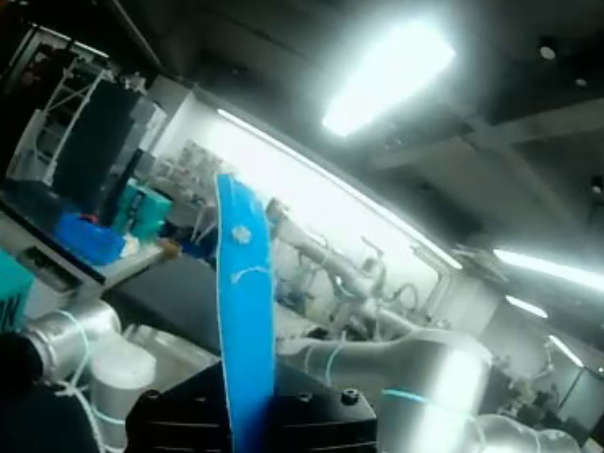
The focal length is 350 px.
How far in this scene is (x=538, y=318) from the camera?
522.5 centimetres

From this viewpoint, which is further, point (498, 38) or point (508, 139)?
point (508, 139)

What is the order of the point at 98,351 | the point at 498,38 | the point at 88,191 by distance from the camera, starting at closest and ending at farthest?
the point at 98,351
the point at 88,191
the point at 498,38

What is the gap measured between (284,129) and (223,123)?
1.114m

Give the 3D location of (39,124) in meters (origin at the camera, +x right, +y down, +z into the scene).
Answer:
(-3.050, -1.264, 3.083)

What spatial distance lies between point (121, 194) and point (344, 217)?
4469 millimetres

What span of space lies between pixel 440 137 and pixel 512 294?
414.7 centimetres

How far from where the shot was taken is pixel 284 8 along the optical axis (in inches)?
120.64

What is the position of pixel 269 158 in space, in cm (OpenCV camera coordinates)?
(-54.7, -116.9, 587.2)

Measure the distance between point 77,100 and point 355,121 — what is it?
131.75 inches

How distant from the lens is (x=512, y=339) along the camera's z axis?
5.424 metres

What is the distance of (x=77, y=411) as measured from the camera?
0.529 meters

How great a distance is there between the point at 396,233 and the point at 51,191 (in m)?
5.455

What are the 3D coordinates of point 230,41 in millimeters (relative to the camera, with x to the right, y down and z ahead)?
(-957, -2704, 4426)

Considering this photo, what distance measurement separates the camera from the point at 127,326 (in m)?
1.218

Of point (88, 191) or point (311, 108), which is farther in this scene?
point (311, 108)

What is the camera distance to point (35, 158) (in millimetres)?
3094

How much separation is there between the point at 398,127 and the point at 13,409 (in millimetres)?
4559

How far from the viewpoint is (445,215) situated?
5740 mm

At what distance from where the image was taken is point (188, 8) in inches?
157.11

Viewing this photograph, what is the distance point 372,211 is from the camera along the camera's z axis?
5958mm

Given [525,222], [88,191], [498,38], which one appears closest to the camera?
[88,191]

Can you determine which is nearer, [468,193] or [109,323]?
[109,323]
